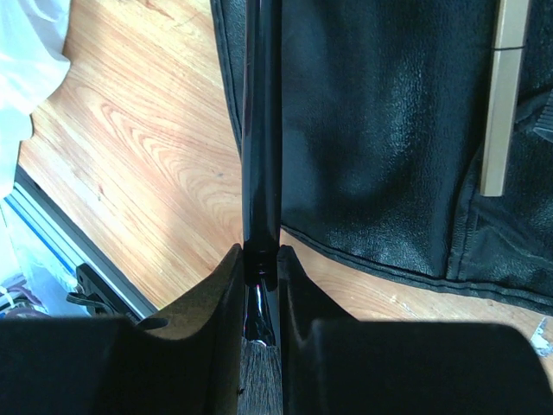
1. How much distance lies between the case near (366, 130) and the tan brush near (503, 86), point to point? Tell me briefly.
Roughly 1.8 inches.
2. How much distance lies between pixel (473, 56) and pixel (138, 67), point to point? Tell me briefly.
Roughly 6.7 inches.
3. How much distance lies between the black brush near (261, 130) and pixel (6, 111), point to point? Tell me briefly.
Roughly 11.6 inches.
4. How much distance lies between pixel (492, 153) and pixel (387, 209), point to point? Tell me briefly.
Roughly 1.7 inches.
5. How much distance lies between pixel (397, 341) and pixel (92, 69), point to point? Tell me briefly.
Roughly 10.1 inches.
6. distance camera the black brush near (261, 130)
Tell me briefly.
4.8 inches.
